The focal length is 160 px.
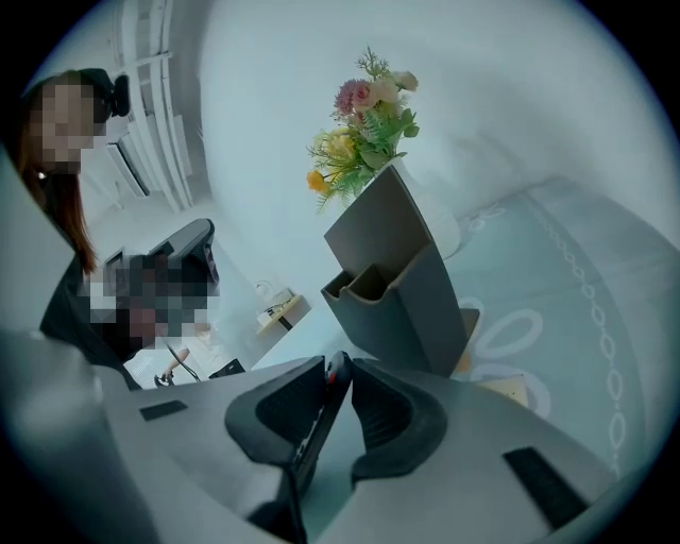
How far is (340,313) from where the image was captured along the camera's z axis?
8.15 inches

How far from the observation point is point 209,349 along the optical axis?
154.3 cm

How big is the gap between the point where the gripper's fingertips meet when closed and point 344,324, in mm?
115

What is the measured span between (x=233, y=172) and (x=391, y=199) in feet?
4.828

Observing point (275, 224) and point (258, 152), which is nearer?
point (258, 152)

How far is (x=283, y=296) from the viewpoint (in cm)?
182.0

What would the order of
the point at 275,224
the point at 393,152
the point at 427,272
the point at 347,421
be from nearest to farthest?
the point at 427,272
the point at 347,421
the point at 393,152
the point at 275,224

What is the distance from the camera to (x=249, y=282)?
1.892 m

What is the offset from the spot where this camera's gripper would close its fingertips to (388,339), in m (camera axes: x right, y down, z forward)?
(0.049, 0.002, 0.026)

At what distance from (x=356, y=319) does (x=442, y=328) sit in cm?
8.7

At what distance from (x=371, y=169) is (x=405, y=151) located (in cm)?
23.3

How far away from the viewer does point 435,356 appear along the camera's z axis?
0.103m

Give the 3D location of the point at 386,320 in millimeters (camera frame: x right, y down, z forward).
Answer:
(35, 34, 118)

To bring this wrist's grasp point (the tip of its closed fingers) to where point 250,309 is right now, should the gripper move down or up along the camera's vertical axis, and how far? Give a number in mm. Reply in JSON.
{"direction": "down", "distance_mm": 362}

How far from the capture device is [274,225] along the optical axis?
42.71 inches

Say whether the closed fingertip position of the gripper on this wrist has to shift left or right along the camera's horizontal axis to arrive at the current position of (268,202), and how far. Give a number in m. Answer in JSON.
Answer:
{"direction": "left", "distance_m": 0.466}

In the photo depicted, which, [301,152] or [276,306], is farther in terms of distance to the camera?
[276,306]

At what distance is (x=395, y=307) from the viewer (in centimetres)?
10.1

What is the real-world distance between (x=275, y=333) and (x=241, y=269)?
3.033 feet

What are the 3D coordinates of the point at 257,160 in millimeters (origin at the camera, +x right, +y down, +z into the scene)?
(-482, -678, 760)

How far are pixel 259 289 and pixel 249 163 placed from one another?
3.854ft

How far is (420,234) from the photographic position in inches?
4.32

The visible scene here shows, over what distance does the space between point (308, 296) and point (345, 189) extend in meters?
1.394

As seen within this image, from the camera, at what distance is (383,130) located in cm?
18.3

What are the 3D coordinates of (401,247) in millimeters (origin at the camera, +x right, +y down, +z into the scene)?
(52, -25, 131)

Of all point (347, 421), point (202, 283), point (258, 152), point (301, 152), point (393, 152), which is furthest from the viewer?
point (258, 152)

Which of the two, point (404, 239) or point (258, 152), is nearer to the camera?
point (404, 239)
